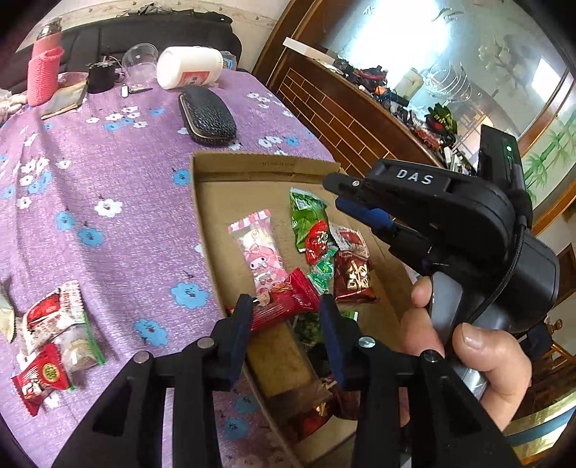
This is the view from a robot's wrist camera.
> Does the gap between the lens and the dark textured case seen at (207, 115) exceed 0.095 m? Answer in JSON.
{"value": true}
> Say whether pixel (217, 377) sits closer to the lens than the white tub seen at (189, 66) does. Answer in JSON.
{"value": true}
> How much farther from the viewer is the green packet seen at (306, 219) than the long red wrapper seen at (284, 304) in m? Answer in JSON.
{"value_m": 0.082}
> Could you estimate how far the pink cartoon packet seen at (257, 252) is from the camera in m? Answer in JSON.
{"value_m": 0.178}
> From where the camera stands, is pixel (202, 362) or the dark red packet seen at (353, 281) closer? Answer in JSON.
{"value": "pixel (202, 362)"}
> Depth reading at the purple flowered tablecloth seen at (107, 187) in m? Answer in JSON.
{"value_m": 0.159}
